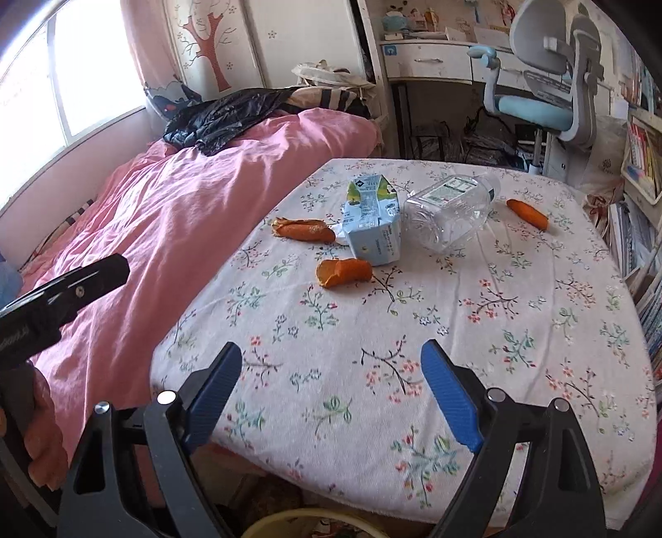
Is the spot at pixel (204, 229) less than 76 centimeters from the camera?
Answer: Yes.
The spot at pixel (544, 327): more than 8 centimeters from the lens or not?
Answer: Yes.
Which is closer: the spot at pixel (381, 479), the spot at pixel (357, 256)? Reply in plain English.
Answer: The spot at pixel (381, 479) is in front.
What is the depth value of the spot at pixel (463, 215) (cm)? Reply in plain English.
Answer: 22.4 centimeters.
what depth is the spot at pixel (505, 164) at
In cm, please. Reply in plain English.
Answer: Approximately 113.1 centimeters.
I'd like the distance from the camera to the spot at pixel (182, 395). In cm, please. Reply in plain English.
Answer: Its depth is about 6.8 centimeters.
Distance between the spot at pixel (204, 229) and the spot at pixel (544, 327) please
In cm, please. Reply in plain English.
Answer: Somewhere around 40.3 centimeters.
What distance separates the spot at pixel (357, 256) from the spot at pixel (463, 215) (cm)? Reply in plain English.
Answer: ~11.6 centimeters
